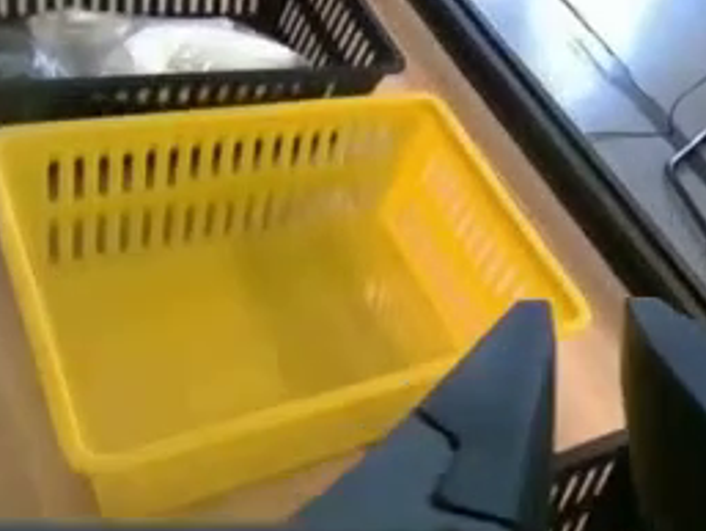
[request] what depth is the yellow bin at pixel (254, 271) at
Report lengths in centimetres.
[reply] 32.3 centimetres
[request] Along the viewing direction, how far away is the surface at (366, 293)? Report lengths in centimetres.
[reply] 32.8 centimetres
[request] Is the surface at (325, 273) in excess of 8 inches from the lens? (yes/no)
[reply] yes
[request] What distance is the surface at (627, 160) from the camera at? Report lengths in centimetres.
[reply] 187.0 centimetres
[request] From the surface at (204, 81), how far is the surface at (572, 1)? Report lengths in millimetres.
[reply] 2186 millimetres
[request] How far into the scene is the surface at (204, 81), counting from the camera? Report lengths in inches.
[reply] 12.3 inches
